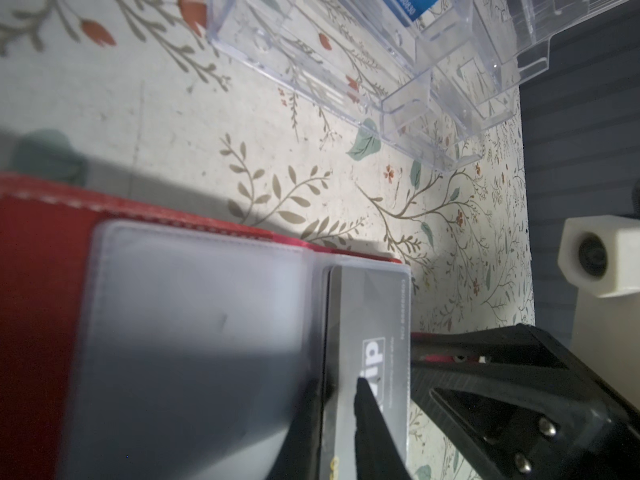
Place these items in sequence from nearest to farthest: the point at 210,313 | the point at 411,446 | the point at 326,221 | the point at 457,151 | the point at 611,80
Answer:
the point at 210,313 < the point at 326,221 < the point at 411,446 < the point at 457,151 < the point at 611,80

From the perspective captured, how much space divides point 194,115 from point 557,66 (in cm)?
77.5

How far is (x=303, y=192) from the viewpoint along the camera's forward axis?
0.12m

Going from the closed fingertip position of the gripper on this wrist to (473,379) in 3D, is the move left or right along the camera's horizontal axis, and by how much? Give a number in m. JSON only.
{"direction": "right", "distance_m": 0.063}

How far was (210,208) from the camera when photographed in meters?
0.09

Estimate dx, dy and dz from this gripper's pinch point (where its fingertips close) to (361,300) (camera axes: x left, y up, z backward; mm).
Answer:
(-11, 28, -12)

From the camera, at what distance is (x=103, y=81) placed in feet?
0.23

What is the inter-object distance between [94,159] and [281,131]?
0.198 ft

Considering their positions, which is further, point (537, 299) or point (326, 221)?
point (537, 299)

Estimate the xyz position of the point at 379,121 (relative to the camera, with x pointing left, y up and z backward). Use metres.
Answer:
(-0.036, 0.066, -0.157)

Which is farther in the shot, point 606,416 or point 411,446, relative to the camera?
point 411,446

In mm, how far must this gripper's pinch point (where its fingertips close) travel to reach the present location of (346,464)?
25

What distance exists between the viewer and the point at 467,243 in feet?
0.85

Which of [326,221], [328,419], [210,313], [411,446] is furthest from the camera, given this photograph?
[411,446]

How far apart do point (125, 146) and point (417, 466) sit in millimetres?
216

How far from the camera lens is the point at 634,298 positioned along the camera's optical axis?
106mm

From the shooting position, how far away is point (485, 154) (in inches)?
12.73

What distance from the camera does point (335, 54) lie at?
13.3 centimetres

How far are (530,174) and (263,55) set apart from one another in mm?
680

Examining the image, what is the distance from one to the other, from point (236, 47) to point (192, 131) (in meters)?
0.04

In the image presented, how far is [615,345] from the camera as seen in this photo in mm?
119

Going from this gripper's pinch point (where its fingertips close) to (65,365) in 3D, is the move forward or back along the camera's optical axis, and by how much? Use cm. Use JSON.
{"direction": "back", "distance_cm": 3.9}

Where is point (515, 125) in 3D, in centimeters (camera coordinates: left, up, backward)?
(-36.9, 20.2, -48.4)

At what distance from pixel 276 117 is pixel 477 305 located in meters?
0.27

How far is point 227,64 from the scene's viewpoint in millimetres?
94

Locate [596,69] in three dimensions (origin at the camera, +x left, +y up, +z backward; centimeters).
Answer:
(-54.8, 31.6, -49.7)

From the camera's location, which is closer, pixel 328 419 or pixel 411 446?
pixel 328 419
